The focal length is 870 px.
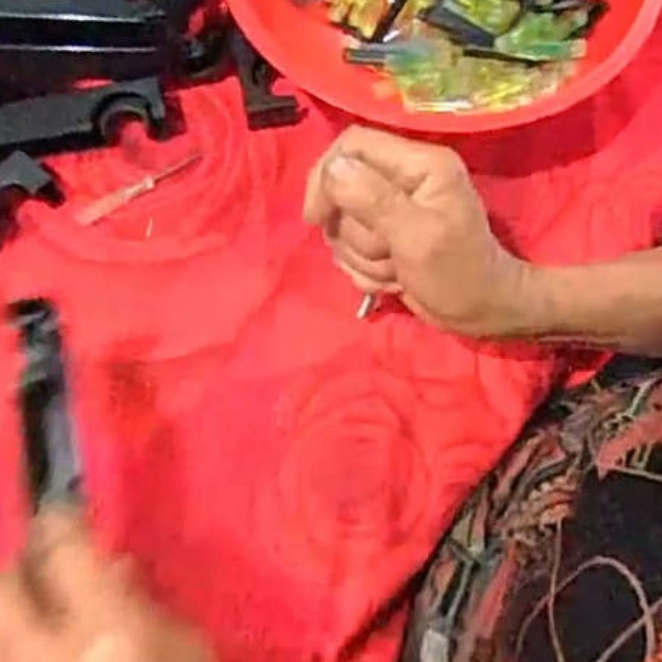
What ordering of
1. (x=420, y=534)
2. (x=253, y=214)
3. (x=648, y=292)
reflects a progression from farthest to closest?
(x=253, y=214) → (x=420, y=534) → (x=648, y=292)

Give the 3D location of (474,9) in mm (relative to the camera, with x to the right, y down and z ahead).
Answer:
(87, -194, 503)

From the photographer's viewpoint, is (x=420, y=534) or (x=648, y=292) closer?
(x=648, y=292)

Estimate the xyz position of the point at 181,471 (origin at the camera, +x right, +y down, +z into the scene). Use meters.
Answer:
(-0.073, 0.067, 0.451)

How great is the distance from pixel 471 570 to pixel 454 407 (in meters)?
0.078

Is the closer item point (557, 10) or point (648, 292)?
point (648, 292)

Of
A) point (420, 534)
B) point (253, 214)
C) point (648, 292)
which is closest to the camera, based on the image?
point (648, 292)

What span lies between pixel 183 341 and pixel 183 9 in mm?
194

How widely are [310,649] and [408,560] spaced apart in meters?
0.059

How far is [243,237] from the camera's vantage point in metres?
0.482

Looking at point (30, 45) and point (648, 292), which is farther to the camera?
point (30, 45)

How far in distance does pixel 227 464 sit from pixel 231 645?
81 millimetres

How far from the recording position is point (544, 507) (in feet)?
1.260

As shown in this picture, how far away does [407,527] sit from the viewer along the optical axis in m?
0.443

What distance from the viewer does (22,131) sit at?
496 millimetres

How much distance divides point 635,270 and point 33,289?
0.309 m

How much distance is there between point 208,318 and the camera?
47.2 centimetres

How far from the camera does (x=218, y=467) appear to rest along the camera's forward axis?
1.487 feet

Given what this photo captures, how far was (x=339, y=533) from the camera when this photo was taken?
0.442 meters

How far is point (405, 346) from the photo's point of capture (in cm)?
46.5

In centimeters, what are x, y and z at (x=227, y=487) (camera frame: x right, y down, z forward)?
(-5.0, 7.5, 45.0)

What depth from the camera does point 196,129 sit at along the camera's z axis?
1.675ft

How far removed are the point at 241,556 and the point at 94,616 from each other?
124mm
